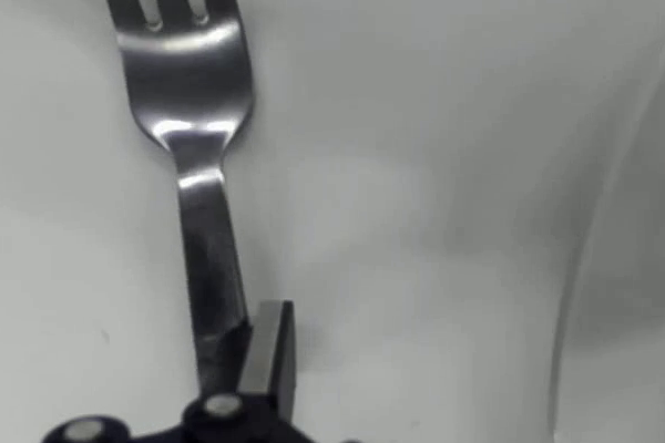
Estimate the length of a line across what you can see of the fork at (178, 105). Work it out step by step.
Physical span ~ 2.4 cm
Opposite edges: (135, 117), (252, 87)
Apparent span = sqrt((252 - 135)**2 + (117 - 87)**2) = 121 px
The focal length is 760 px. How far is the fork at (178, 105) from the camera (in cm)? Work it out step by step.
Depth = focal length * physical span / apparent span = 760 * 2.4 / 121 = 15.1 cm
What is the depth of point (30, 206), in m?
0.158
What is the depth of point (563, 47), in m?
0.150
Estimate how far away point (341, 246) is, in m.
0.158
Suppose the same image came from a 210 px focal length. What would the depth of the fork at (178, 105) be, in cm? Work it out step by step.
Depth = focal length * physical span / apparent span = 210 * 2.4 / 121 = 4.2 cm
